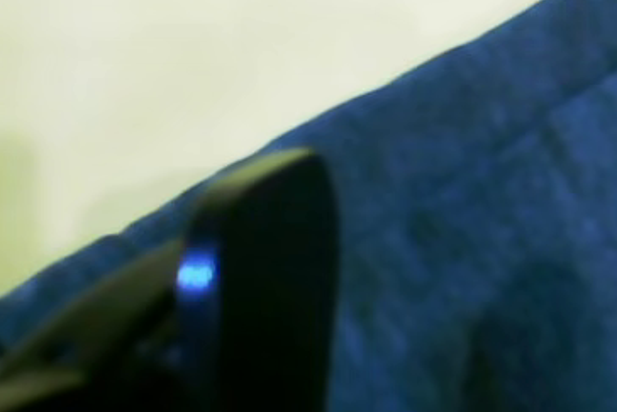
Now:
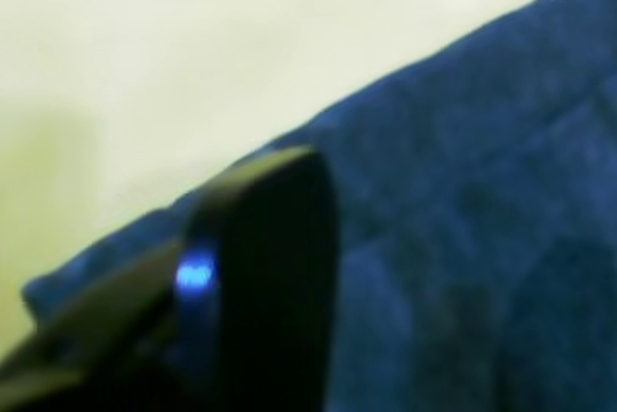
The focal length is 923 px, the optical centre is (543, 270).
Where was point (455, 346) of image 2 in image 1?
[403, 369]
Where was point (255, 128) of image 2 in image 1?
[208, 155]
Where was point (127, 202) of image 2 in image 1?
[79, 228]
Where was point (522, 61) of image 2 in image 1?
[470, 92]
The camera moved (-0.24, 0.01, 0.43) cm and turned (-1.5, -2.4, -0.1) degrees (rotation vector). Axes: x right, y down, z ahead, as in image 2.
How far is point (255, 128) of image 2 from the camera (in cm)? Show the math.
Same point in image 1: (208, 155)
Lens distortion: small
Without the rotation = (208, 155) rotated by (1.5, 2.4, 0.1) degrees = (250, 132)
Parallax in x = 250 - 255 = -5 px, too small to triangulate
Depth by eye: about 14.7 cm
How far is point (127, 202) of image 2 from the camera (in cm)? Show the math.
Same point in image 1: (79, 228)
Lens distortion: small
Without the rotation = (79, 228) rotated by (1.5, 2.4, 0.1) degrees = (126, 204)
Parallax in y = 204 - 202 = 2 px, too small to triangulate
Depth by eye: about 14.1 cm
